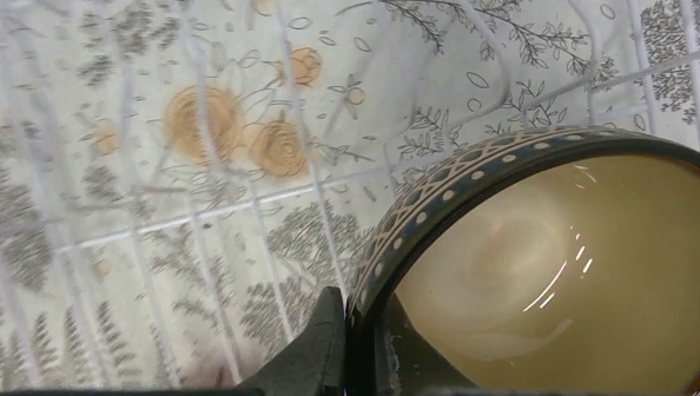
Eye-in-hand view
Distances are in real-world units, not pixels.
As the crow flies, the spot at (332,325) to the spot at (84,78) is 21.8 centimetres.
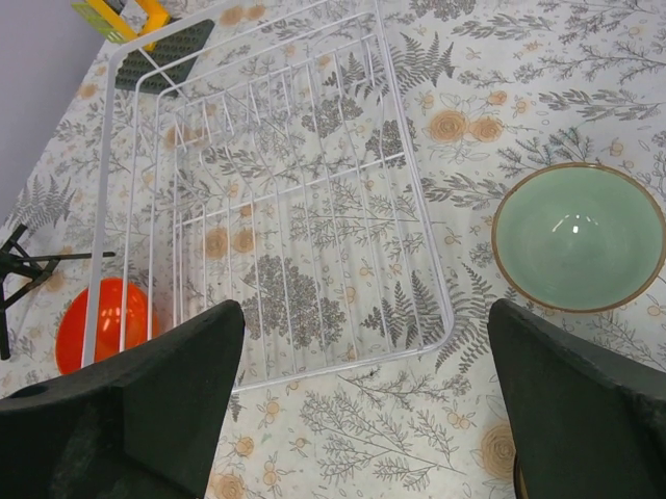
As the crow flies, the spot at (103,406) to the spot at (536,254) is 35.8 centimetres.
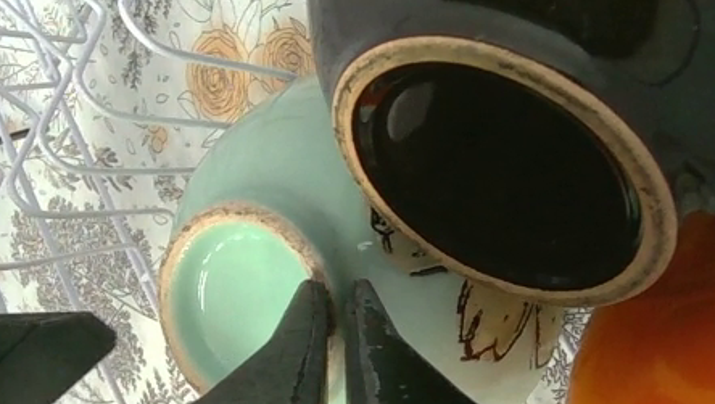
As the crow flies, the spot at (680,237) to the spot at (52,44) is 33.5 centimetres.
